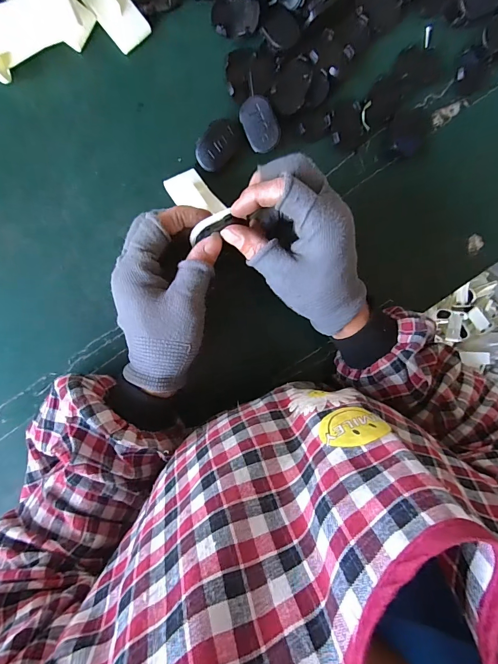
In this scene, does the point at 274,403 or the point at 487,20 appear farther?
the point at 487,20

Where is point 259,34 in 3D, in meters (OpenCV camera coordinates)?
(0.009, -0.251, 0.299)

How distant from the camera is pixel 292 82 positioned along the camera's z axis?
0.986 ft

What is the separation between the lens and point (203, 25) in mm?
298

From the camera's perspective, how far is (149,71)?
0.986ft

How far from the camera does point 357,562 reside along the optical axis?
12.9 centimetres

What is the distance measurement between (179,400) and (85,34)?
43.7 cm

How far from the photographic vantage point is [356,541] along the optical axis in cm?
13.5

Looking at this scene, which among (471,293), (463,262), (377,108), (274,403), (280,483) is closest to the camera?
(280,483)

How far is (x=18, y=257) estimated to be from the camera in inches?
11.81

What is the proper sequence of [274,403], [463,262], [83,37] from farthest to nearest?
[463,262]
[83,37]
[274,403]

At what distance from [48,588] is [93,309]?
20.6cm

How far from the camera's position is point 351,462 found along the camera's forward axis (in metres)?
0.17

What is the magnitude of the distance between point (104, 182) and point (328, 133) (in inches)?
8.05

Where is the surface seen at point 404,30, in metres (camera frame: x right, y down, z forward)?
(0.142, -0.276, 0.323)

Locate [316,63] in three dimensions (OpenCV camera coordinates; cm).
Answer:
(5.8, -22.9, 30.1)

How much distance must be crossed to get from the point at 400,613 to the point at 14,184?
379mm

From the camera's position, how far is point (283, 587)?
0.15 m

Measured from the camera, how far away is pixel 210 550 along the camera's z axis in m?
0.16

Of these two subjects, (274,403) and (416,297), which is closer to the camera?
(274,403)

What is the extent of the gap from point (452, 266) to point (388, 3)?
0.24 metres

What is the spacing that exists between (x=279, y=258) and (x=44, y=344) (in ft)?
0.73
